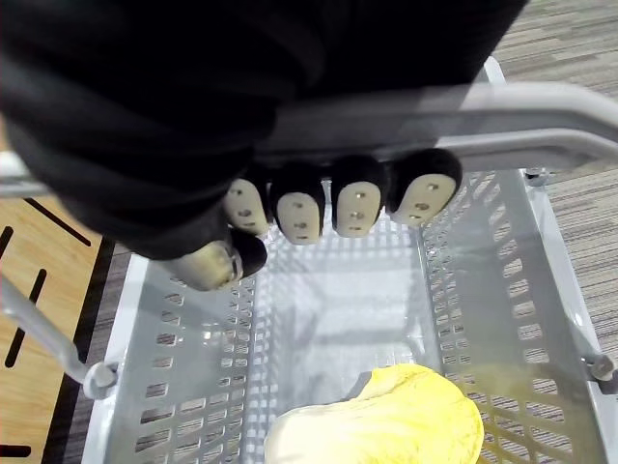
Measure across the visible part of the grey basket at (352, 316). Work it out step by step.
Actual span ~ 24.8 cm
Edge pixels: (116, 317), (587, 316)
Apparent span = sqrt((587 - 116)**2 + (317 - 316)**2) = 471 px
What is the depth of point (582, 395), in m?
0.129
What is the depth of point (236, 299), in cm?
31.8
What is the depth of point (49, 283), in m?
0.675
